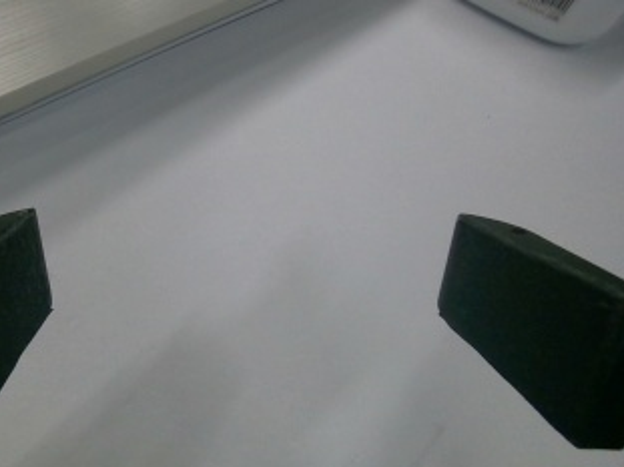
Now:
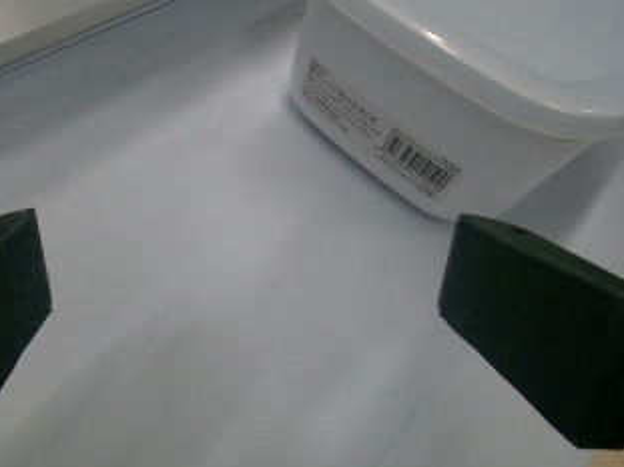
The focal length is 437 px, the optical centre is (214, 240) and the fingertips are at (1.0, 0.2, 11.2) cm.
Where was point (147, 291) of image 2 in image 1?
[175, 308]
